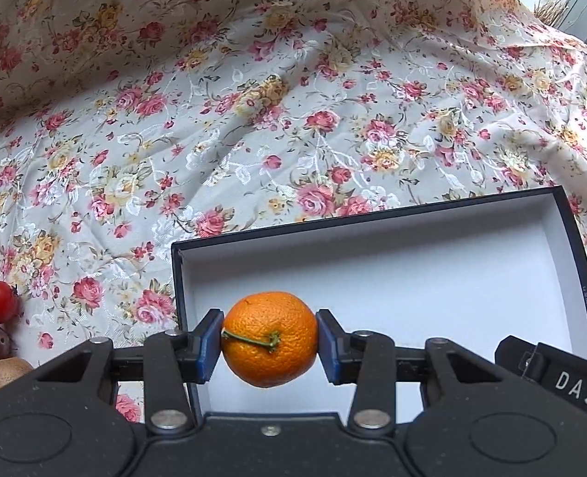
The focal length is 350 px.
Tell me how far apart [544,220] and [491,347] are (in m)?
0.137

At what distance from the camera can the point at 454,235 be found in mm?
258

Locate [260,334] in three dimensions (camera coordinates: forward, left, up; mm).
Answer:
(124, 12, -35)

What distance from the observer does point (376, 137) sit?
11.40 inches

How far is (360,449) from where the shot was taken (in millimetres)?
52

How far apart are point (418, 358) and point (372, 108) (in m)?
0.263

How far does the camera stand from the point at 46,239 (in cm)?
23.3

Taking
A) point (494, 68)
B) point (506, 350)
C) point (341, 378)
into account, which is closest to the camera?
point (341, 378)

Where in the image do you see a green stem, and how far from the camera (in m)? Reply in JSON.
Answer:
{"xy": [256, 340], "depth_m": 0.123}

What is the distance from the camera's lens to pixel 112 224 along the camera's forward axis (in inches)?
9.53

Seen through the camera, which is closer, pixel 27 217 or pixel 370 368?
pixel 370 368

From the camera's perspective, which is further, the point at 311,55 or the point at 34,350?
the point at 311,55

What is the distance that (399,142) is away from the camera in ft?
0.947

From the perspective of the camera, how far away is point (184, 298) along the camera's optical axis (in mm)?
201

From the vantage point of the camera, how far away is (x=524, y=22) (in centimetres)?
38.1

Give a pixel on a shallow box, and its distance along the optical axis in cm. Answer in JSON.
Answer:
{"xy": [408, 278], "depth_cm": 24.5}

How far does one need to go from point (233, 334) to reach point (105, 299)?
0.498 ft

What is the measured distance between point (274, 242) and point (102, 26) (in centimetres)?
26.4

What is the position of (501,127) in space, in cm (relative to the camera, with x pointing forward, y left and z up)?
(30.1, -22.0, 11.5)

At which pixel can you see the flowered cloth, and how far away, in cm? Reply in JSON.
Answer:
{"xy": [223, 121], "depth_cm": 27.0}
